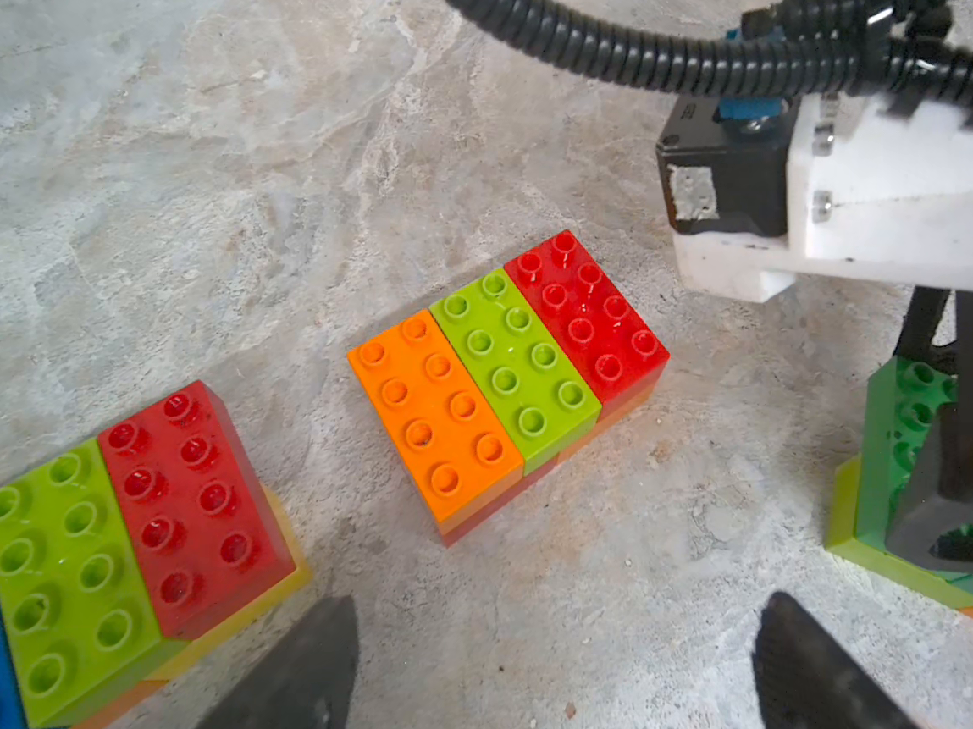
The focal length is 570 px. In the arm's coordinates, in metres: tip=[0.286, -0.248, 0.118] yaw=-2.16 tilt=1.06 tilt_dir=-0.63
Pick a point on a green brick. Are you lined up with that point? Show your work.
Green brick: pixel (74, 602)
Going straight down, the gripper lands at: (533, 651)
Error right in the image ≈ -0.124 m
Error up in the image ≈ 0.009 m
Image right, in the arm's axes = (cos(yaw), sin(yaw)) = (cos(-2.16), sin(-2.16)) = (-0.556, -0.831)
Image up, in the arm's axes = (-sin(yaw), cos(yaw)) = (0.831, -0.556)
Move = error right × image right + error up × image up = -0.124 × (-0.556, -0.831) + 0.009 × (0.831, -0.556) = (0.076, 0.098) m
New position = tip + move = (0.286, -0.248) + (0.076, 0.098) = (0.362, -0.150) m
Length of the move = √(0.076² + 0.098²) = 0.124 m
Lined up (within 0.02 m)? 0.124 ≥ 0.02, so no
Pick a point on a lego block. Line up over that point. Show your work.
Lego block: pixel (542, 401)
Going straight down, the gripper lands at: (533, 651)
Error right in the image ≈ 0.000 m
Error up in the image ≈ 0.065 m
Image right, in the arm's axes = (cos(yaw), sin(yaw)) = (cos(-2.16), sin(-2.16)) = (-0.556, -0.831)
Image up, in the arm's axes = (-sin(yaw), cos(yaw)) = (0.831, -0.556)
Move = error right × image right + error up × image up = 0.000 × (-0.556, -0.831) + 0.065 × (0.831, -0.556) = (0.054, -0.036) m
New position = tip + move = (0.286, -0.248) + (0.054, -0.036) = (0.340, -0.284) m
Length of the move = √(0.054² + (-0.036)²) = 0.065 m
Lined up before the move (within 0.02 m)? 0.065 ≥ 0.02, so no
